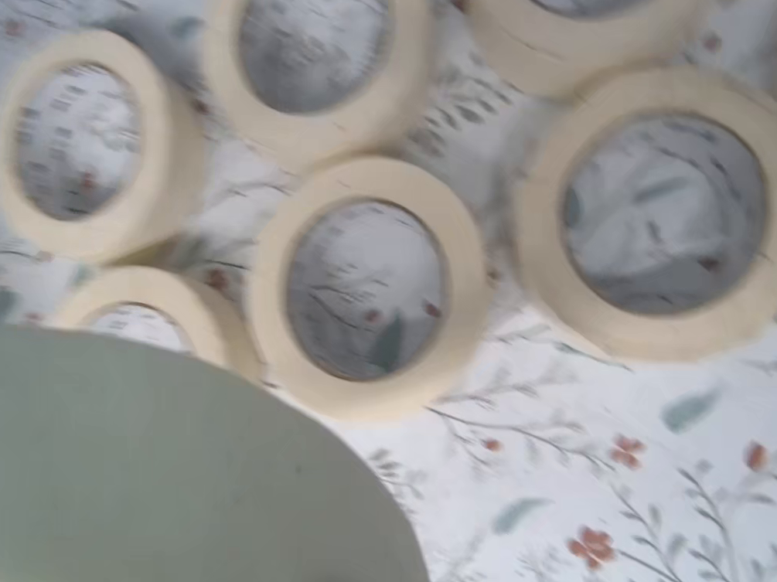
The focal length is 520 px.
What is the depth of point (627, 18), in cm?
22.3
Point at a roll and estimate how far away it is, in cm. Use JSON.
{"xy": [119, 222], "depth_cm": 27.5}
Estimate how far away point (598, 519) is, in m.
0.253
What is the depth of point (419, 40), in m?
0.243
